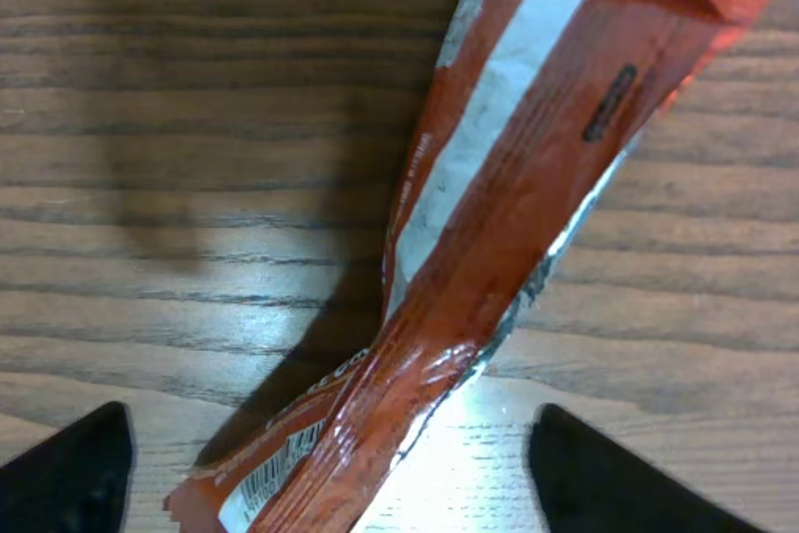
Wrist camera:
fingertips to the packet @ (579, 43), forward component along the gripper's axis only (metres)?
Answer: ~0.021 m.
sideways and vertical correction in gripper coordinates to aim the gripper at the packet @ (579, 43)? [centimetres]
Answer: 4.3 cm right / 6.6 cm up.
